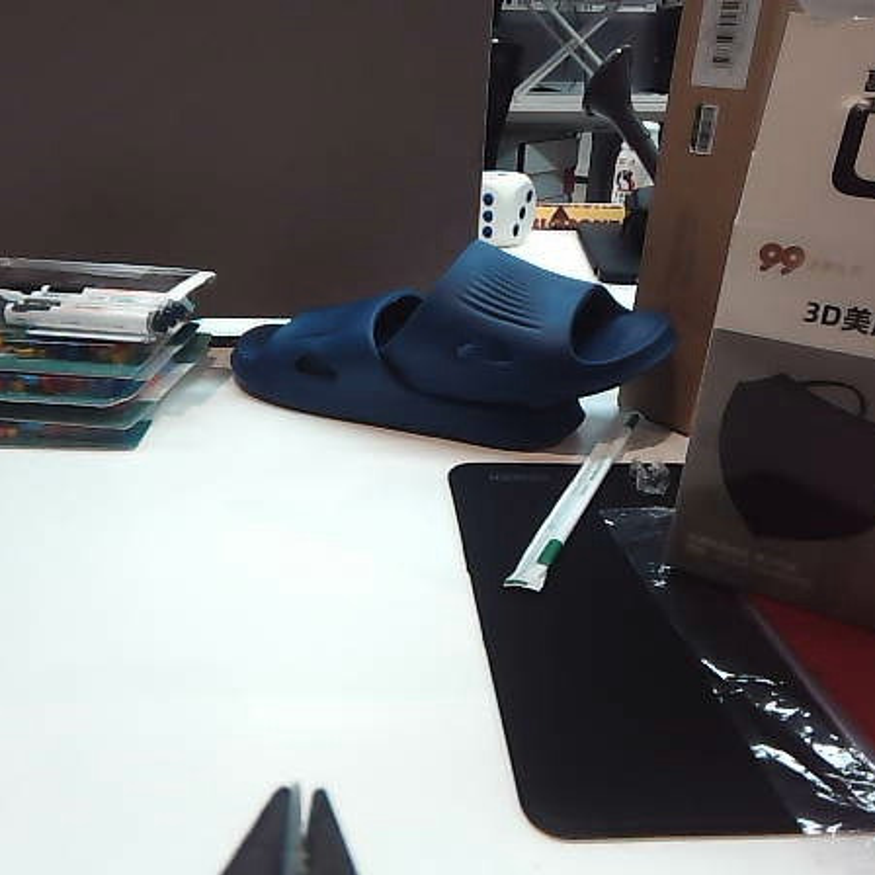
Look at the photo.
### how far forward must the claw go to be level with the mask box at (838, 483)
10.2 inches.

